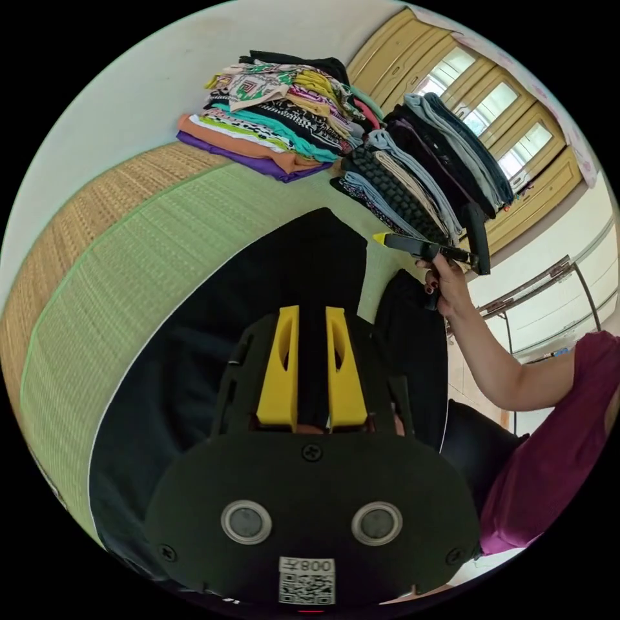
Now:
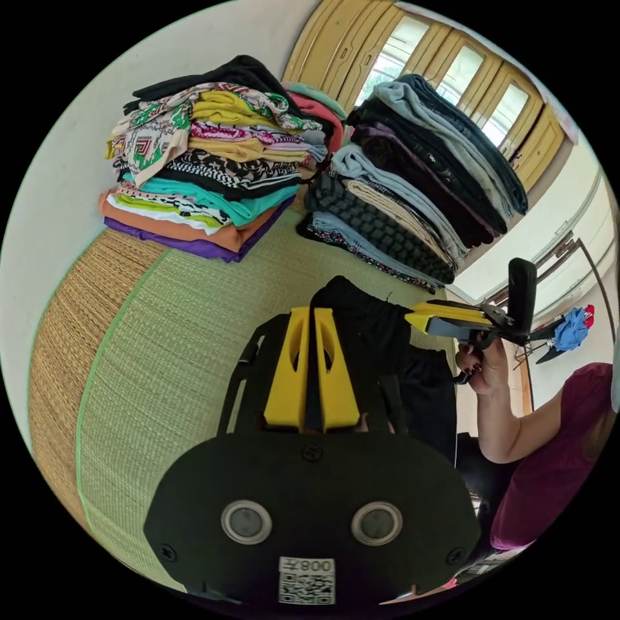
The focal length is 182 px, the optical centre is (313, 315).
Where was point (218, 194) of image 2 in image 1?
[292, 130]
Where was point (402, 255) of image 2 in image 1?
[407, 213]
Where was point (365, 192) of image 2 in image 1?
[387, 161]
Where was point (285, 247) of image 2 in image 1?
[320, 187]
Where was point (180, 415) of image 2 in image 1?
[216, 246]
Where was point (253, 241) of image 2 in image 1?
[299, 175]
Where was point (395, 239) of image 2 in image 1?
[403, 199]
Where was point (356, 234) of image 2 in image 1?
[375, 191]
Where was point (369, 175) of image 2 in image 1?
[391, 151]
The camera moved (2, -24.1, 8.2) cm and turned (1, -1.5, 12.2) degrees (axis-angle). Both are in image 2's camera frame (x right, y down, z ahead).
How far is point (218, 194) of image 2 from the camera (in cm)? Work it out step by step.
In image 1: (292, 130)
Lens distortion: too large to triangulate
Depth ≈ 25.4 cm
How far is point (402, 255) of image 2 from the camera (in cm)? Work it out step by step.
In image 1: (407, 213)
Lens distortion: too large to triangulate
Depth ≈ 43.3 cm
